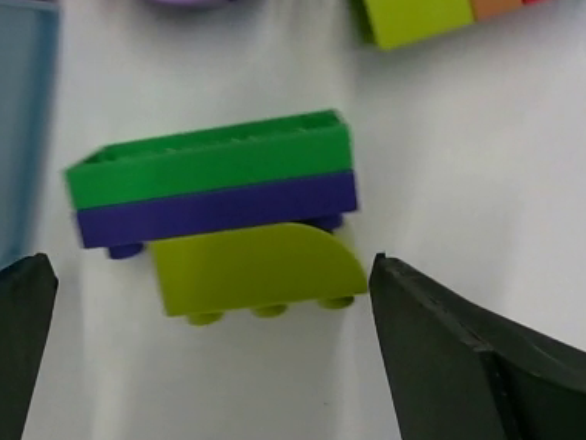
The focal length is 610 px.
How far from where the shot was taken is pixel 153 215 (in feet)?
0.42

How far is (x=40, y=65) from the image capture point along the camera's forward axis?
0.491 feet

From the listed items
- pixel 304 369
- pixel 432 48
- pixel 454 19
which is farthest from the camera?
pixel 304 369

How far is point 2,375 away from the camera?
0.12m

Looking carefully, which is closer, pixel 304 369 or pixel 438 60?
pixel 438 60

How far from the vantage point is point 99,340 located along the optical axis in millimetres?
175

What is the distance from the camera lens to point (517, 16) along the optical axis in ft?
0.49

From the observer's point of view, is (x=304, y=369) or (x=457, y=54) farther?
(x=304, y=369)

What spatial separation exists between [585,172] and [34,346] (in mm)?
142

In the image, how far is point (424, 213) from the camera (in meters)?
0.16

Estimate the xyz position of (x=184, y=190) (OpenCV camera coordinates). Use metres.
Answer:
(-0.023, -0.006, 0.126)

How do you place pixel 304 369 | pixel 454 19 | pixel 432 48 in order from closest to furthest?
pixel 454 19, pixel 432 48, pixel 304 369

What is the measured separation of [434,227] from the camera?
0.16 meters

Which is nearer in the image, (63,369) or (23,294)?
(23,294)

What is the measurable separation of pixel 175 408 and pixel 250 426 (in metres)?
0.02

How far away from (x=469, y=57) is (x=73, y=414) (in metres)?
0.15

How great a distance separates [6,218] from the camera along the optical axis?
15.4cm

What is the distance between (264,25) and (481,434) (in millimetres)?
104

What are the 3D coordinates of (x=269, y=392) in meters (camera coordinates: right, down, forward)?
(-0.007, 0.051, 0.180)

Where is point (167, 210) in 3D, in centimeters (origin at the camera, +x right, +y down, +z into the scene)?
(-2.7, -0.2, 12.7)

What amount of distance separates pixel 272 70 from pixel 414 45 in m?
0.04

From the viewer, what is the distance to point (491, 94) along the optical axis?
0.15m
